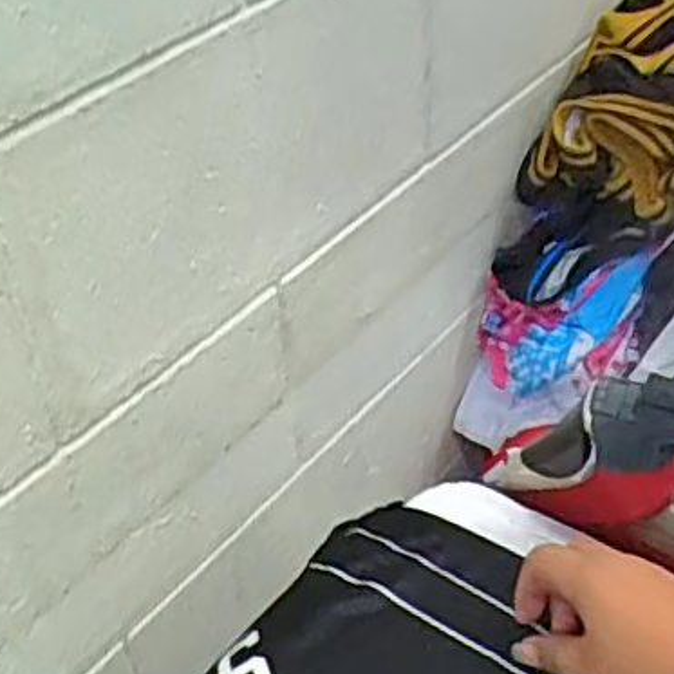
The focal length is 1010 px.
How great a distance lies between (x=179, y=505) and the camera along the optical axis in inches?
29.56

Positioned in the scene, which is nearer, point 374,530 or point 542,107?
point 374,530

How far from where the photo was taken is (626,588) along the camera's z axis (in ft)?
1.601

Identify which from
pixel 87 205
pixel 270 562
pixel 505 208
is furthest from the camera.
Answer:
pixel 505 208

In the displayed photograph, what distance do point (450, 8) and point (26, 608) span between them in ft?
2.588

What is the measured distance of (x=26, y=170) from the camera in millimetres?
523

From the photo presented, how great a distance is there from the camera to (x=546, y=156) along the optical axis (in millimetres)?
984

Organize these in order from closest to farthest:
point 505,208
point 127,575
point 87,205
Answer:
point 87,205 < point 127,575 < point 505,208

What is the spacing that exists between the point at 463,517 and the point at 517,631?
0.090 meters

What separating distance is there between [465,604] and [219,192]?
0.301 meters

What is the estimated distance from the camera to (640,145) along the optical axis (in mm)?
938

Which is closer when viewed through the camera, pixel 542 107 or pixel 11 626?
pixel 11 626

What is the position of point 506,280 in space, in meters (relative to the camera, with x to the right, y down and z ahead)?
(0.172, -0.057, 1.036)

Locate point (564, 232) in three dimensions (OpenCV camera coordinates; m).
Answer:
(0.223, -0.103, 1.000)

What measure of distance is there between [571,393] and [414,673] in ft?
1.690

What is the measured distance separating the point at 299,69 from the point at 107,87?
174 mm

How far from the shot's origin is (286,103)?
680 millimetres

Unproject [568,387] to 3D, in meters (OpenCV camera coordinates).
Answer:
(0.227, 0.050, 1.007)

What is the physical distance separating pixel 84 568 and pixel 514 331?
0.530 meters

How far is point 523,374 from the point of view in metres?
1.023

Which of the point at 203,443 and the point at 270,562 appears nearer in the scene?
the point at 203,443

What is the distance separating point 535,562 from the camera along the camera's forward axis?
0.536 m

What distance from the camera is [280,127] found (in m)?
0.686
